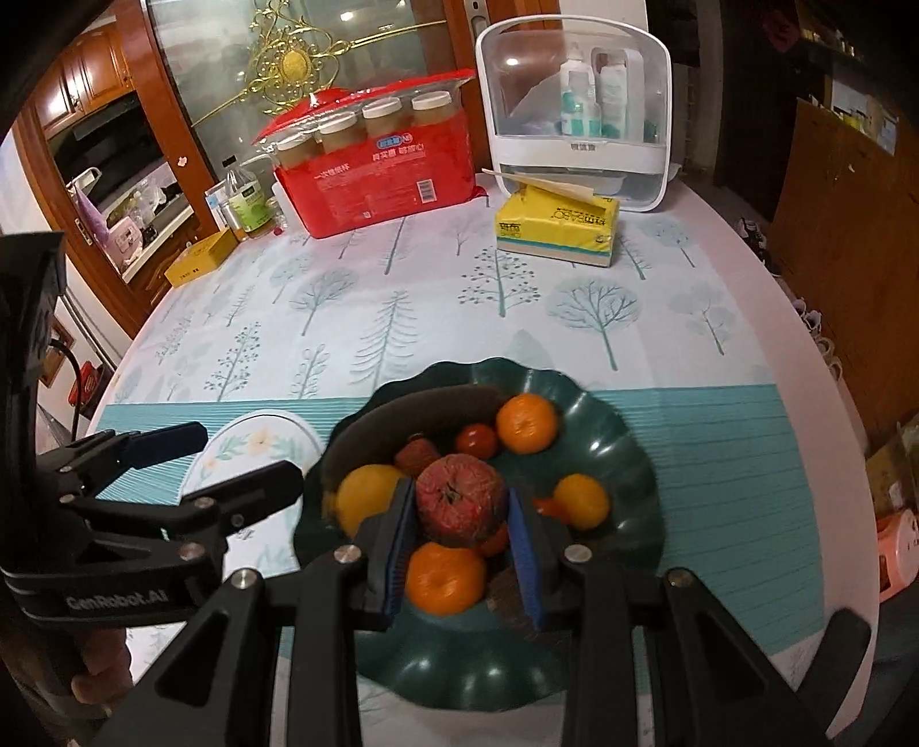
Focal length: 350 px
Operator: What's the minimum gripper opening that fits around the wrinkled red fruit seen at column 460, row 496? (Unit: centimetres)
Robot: 3.0 cm
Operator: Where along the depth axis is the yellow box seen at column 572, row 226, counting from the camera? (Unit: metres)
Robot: 0.327 m
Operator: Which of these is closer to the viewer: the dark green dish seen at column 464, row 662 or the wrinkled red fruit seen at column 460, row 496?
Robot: the wrinkled red fruit
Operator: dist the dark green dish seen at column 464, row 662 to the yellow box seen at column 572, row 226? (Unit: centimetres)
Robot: 39.0 cm
